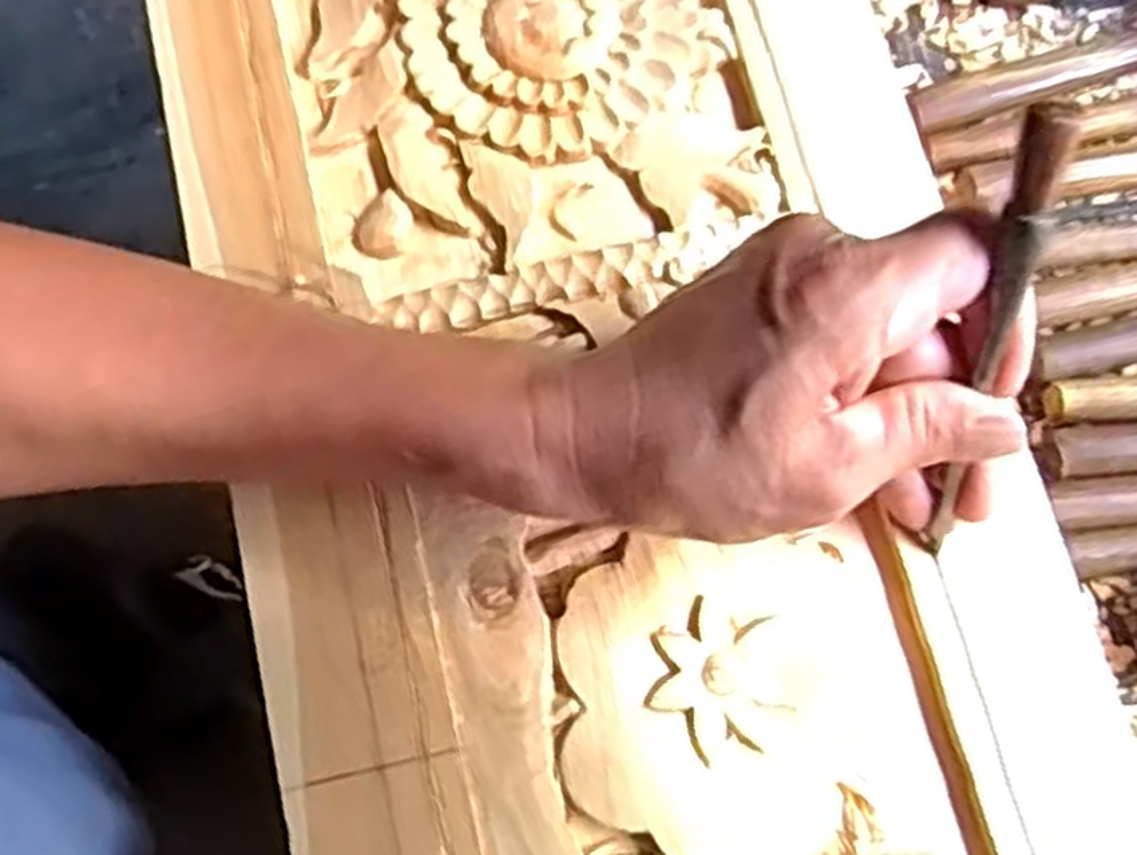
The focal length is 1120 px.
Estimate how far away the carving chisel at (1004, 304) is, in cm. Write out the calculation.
Edge pixels: (1058, 102), (936, 551)
Physical span ≈ 12.7 cm
Span in the image = √((1058 - 936)² + (551 - 102)²) = 465 px
Depth = focal length × physical span / span in the image = 1120 × 12.7 / 465 = 30.6 cm
